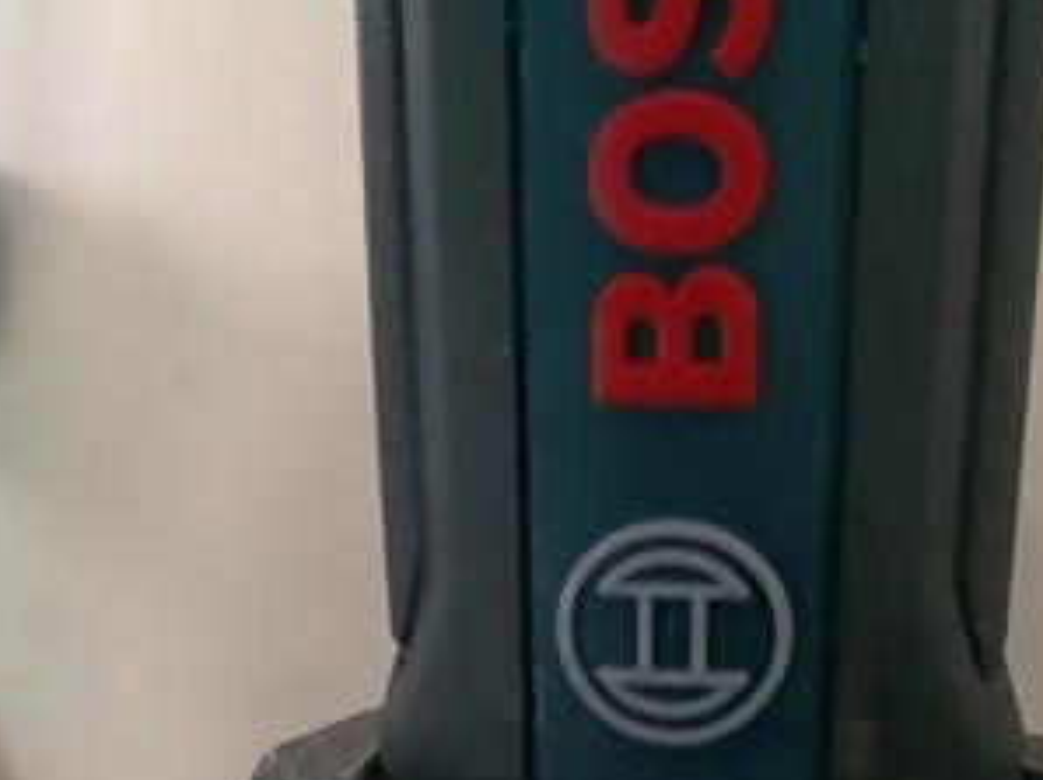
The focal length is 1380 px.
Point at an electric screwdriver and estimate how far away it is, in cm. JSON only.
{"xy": [708, 33], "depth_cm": 6.0}
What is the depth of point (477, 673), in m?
0.070
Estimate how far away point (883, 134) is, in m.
0.060
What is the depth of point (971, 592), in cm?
6.8
